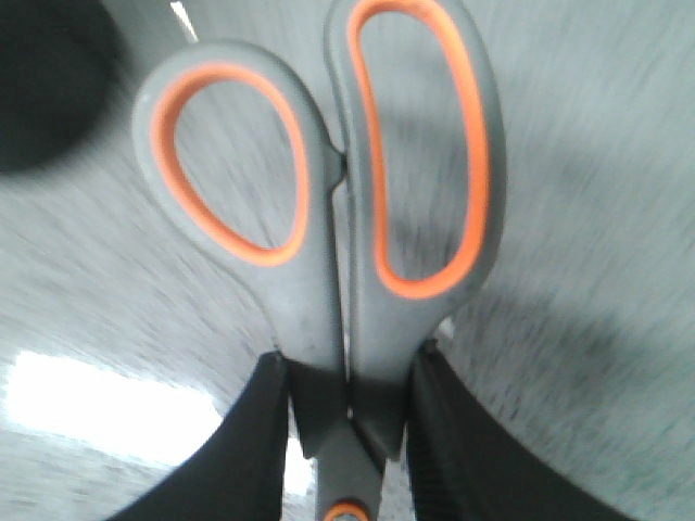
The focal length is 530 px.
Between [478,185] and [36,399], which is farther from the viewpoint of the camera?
[36,399]

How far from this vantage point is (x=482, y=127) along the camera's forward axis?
0.118 m

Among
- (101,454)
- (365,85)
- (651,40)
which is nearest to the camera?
(365,85)

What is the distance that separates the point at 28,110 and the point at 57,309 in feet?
0.239

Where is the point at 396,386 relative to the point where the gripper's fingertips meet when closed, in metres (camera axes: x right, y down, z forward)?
(0.009, -0.003, -0.007)

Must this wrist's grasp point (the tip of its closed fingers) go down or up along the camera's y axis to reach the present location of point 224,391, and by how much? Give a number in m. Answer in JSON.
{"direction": "down", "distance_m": 0.022}

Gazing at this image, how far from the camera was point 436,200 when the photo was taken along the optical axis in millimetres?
211

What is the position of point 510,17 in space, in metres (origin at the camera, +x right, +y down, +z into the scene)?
(0.065, -0.094, 0.219)

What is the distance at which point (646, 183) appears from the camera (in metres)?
0.213

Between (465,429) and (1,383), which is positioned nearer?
(465,429)

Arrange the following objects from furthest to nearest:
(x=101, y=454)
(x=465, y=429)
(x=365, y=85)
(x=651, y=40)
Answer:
(x=651, y=40)
(x=101, y=454)
(x=365, y=85)
(x=465, y=429)

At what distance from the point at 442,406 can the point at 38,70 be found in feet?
0.559

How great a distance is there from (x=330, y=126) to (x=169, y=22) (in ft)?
0.249

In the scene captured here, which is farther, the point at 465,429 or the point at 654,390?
the point at 654,390

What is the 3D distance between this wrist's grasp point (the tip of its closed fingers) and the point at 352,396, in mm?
6

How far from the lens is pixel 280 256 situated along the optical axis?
0.358 ft

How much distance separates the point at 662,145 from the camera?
215mm

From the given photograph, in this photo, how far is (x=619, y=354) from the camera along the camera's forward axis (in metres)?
0.204

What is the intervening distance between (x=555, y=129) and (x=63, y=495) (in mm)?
233

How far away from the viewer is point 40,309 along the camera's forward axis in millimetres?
202

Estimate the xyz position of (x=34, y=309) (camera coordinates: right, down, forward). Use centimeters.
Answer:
(-12.0, 2.3, 20.2)

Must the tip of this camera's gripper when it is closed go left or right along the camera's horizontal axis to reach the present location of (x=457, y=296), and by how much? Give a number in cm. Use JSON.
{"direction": "right", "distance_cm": 2.3}

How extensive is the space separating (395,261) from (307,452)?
0.342ft

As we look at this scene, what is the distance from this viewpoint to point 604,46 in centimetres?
21.8

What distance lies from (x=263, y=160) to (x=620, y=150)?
0.143 metres

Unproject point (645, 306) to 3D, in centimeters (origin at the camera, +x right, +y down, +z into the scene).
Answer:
(11.3, 2.2, 20.7)

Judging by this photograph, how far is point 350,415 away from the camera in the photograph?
0.371ft
